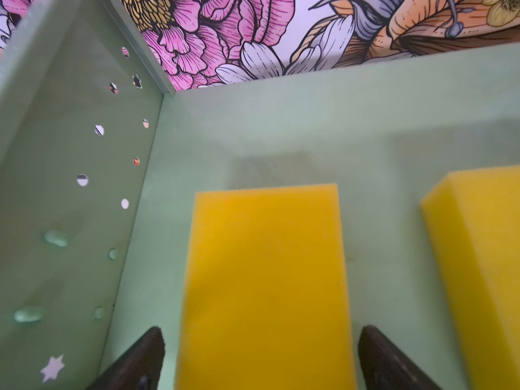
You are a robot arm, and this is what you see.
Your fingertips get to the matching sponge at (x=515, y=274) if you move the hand 89 mm to the right, 33 mm up and 2 mm back.
